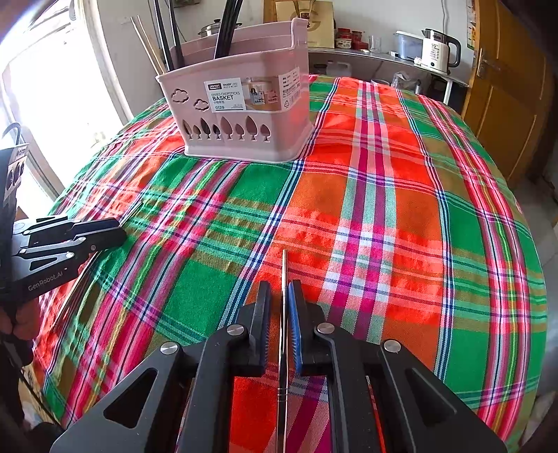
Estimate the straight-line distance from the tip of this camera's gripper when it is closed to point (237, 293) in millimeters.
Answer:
26

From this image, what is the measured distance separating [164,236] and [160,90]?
4.948 ft

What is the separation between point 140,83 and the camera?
89.3 cm

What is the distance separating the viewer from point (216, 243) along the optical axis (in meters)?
0.15

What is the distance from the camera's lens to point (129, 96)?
34.68 inches

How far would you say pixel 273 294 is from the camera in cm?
12.6

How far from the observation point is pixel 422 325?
101mm

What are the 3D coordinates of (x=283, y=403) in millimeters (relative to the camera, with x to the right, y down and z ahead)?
(3, 86, 84)

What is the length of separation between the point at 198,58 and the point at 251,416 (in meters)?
0.31

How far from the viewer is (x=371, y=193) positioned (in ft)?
0.54

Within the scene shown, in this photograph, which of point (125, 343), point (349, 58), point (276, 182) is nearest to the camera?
point (125, 343)

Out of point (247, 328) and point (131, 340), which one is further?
point (131, 340)

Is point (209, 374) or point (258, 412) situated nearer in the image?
point (209, 374)

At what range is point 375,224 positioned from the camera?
146 millimetres

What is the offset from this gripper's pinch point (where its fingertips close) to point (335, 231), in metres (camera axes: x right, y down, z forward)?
(0.040, -0.038, 0.018)

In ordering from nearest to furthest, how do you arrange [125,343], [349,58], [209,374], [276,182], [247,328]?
1. [209,374]
2. [247,328]
3. [125,343]
4. [276,182]
5. [349,58]

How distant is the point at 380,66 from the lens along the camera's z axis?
95.6 centimetres

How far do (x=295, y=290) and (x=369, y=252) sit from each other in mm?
62

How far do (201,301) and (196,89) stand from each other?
0.18 metres

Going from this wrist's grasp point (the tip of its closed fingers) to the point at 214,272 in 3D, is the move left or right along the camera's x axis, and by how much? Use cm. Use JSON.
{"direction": "left", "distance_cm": 4.4}

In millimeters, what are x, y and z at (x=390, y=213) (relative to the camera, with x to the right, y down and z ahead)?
(87, -16, 149)

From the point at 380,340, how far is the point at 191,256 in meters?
0.14

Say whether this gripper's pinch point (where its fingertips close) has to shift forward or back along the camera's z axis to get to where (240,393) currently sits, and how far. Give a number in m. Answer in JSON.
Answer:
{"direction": "back", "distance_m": 0.035}

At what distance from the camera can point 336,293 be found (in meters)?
0.12

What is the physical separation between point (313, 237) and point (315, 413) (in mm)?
113

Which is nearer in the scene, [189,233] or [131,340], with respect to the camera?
[131,340]

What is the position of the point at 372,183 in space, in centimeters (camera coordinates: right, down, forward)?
(8.3, -4.4, 17.0)
